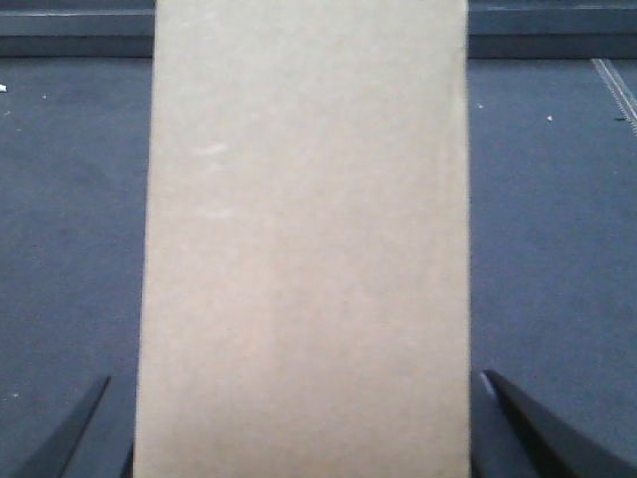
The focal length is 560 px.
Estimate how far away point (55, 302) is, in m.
0.58
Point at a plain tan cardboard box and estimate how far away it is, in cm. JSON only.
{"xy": [303, 392], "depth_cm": 7.9}
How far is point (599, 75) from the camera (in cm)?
88.1
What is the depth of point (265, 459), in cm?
7.9
